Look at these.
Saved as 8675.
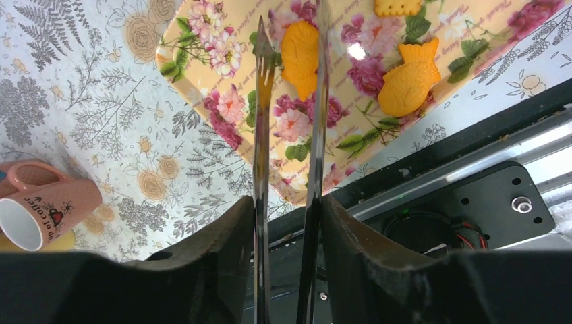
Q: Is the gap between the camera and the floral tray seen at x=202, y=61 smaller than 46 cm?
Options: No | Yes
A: Yes
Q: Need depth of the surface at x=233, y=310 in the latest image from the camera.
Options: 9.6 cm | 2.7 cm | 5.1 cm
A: 9.6 cm
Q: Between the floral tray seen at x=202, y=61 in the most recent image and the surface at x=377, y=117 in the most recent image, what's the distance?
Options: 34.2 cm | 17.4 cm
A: 17.4 cm
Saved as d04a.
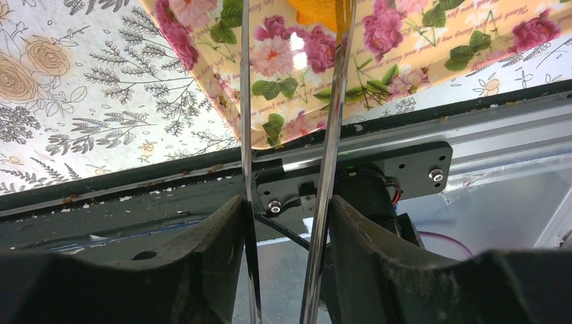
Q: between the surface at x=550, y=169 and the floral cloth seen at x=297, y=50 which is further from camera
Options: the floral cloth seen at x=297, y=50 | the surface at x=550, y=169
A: the surface at x=550, y=169
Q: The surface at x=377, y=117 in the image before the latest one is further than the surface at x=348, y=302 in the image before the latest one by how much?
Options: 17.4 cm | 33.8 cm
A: 17.4 cm
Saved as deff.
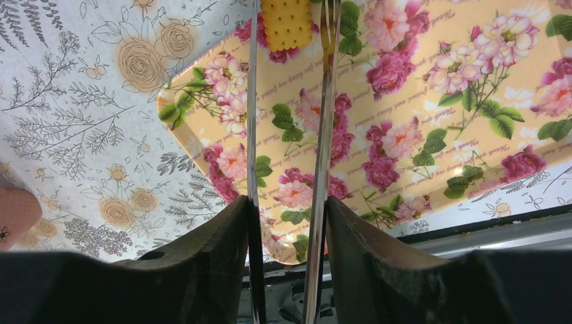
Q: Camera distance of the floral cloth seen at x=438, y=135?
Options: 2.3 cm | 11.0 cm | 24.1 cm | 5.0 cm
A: 24.1 cm
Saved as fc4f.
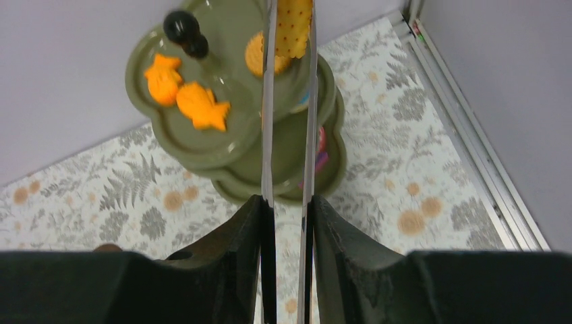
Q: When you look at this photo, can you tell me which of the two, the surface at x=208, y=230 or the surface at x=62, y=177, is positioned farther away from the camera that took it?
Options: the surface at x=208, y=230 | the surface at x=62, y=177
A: the surface at x=62, y=177
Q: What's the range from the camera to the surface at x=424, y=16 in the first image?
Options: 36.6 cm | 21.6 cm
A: 21.6 cm
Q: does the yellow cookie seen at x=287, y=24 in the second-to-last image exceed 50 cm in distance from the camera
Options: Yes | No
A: No
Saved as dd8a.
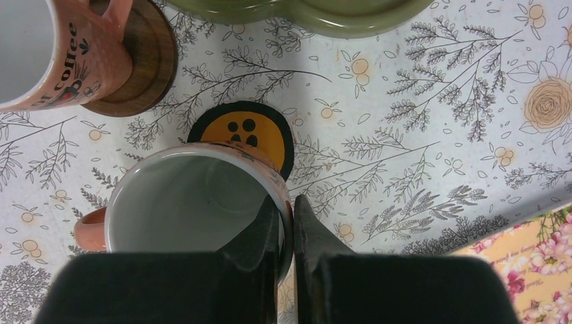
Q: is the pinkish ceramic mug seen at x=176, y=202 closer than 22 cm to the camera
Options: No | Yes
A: Yes
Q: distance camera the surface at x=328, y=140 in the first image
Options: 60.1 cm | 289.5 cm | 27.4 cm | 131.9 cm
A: 27.4 cm
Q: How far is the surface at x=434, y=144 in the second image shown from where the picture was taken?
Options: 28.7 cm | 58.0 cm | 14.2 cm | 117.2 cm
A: 28.7 cm
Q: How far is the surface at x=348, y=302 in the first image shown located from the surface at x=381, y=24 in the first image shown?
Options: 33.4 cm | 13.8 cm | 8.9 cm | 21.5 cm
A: 21.5 cm
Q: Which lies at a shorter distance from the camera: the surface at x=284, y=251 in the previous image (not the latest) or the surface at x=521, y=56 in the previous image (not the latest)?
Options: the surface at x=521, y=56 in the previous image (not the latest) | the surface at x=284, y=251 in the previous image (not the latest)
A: the surface at x=521, y=56 in the previous image (not the latest)
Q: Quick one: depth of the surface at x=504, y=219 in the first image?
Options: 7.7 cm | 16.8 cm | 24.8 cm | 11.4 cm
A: 24.8 cm
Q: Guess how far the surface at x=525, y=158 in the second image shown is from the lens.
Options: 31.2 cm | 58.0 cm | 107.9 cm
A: 31.2 cm
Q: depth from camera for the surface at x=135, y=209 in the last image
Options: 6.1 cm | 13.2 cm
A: 13.2 cm
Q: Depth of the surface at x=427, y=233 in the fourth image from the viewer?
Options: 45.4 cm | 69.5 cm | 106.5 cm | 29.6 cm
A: 45.4 cm
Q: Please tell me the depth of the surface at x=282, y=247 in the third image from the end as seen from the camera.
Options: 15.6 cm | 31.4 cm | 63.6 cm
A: 31.4 cm
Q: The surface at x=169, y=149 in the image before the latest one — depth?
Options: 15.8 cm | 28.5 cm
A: 28.5 cm
